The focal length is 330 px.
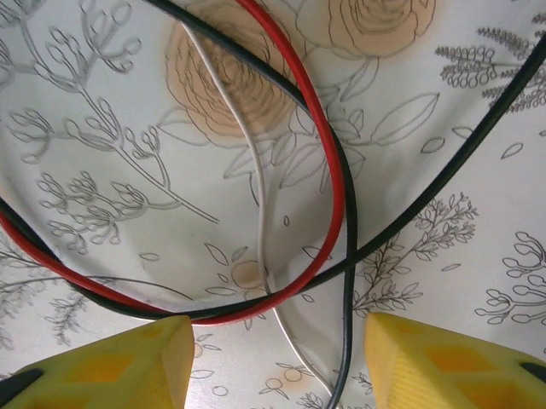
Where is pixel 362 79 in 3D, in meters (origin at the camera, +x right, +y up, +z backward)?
(0.023, 0.034, -0.089)

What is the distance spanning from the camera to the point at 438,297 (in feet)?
0.36

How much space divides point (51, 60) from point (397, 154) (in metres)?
0.10

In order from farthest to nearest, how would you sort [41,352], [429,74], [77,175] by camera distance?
[41,352] > [77,175] > [429,74]

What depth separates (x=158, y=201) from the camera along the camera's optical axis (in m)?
0.11

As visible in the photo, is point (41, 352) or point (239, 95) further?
point (41, 352)

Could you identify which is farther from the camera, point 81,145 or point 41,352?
point 41,352

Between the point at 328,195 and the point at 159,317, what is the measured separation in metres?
0.08

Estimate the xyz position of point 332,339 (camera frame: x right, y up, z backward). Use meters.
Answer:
(0.020, -0.049, -0.120)

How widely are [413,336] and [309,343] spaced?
5.3 cm

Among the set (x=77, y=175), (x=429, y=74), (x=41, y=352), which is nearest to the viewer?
(x=429, y=74)

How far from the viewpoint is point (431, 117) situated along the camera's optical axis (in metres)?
0.09

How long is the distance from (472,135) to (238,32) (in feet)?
0.23

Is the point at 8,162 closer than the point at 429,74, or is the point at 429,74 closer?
the point at 429,74

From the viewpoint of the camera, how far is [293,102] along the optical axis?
93mm

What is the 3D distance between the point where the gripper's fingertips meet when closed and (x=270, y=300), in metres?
0.02

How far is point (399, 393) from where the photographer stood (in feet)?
0.23

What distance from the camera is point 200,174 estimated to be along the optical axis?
103mm

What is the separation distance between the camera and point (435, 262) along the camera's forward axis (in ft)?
0.35

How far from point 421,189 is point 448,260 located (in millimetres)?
26

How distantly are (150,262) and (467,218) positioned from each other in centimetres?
10.4

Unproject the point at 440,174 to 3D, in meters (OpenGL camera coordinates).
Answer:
(0.047, 0.009, -0.095)

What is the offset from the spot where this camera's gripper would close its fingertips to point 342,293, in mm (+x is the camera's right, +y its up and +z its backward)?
(21, 5, -19)

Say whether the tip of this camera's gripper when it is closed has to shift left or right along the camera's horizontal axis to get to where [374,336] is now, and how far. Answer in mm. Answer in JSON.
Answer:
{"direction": "right", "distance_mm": 25}

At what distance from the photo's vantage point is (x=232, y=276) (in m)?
0.12

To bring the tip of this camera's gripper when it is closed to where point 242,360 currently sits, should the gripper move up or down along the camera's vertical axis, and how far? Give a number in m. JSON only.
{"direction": "down", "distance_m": 0.025}

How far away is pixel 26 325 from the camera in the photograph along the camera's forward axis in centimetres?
13.3
